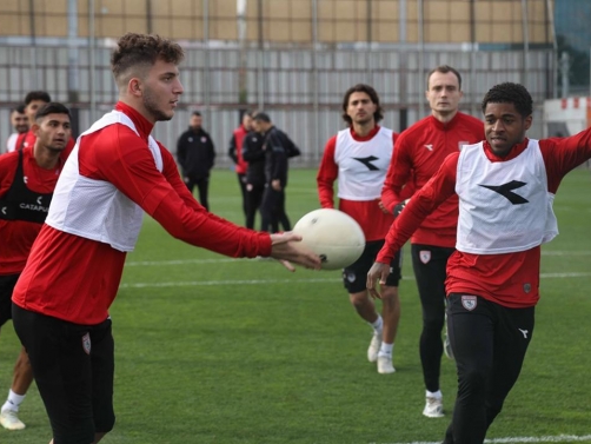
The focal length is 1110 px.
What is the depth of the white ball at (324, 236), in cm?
528.5
